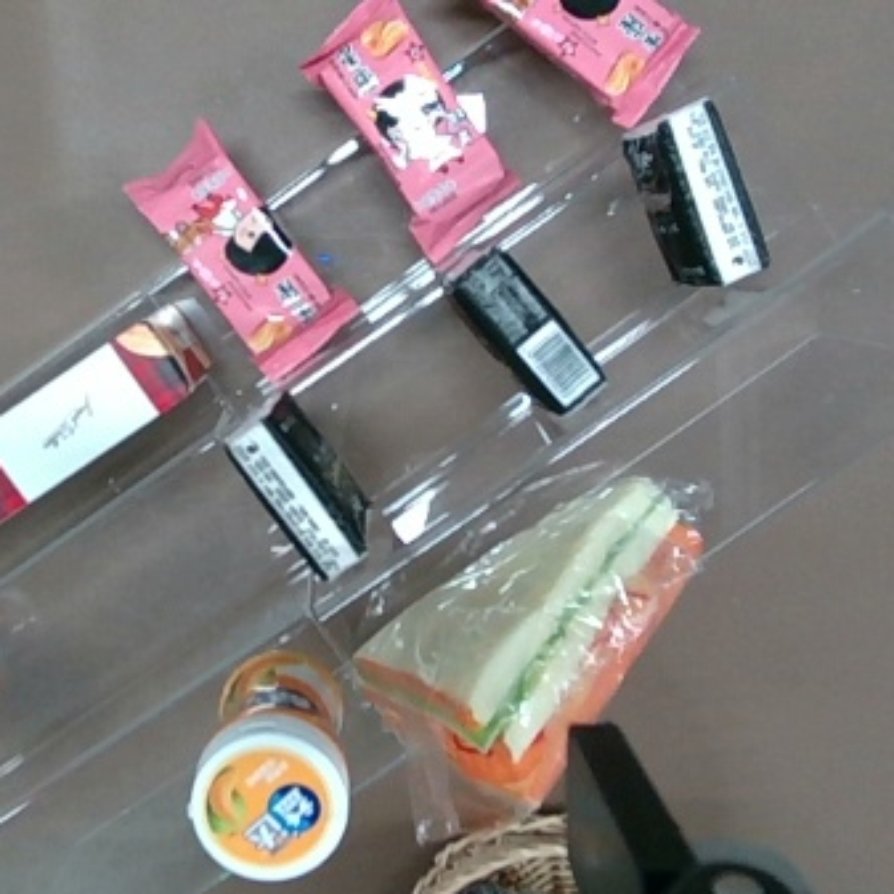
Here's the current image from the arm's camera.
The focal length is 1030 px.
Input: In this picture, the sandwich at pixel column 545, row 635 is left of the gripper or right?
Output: right
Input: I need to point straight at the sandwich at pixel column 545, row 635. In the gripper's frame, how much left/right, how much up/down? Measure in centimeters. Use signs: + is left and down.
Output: [-7.9, 5.8]
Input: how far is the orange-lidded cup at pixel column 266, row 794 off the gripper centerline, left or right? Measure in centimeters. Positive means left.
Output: 1.7
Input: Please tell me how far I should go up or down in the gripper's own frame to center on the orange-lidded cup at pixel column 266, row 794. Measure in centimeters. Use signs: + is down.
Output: 11.3
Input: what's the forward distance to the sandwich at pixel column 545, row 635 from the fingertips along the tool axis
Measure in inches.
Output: 7.5
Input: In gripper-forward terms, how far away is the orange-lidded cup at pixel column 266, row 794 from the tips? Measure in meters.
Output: 0.183
